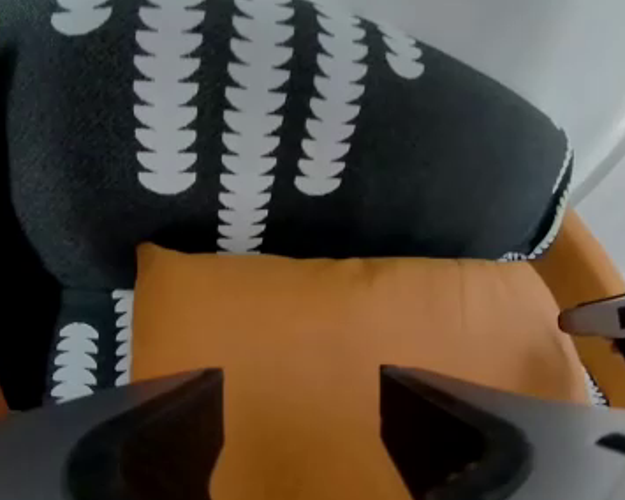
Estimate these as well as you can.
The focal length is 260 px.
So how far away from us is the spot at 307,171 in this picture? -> Approx. 8.9 inches
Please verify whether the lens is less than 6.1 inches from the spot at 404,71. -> No
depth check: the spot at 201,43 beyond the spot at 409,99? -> No
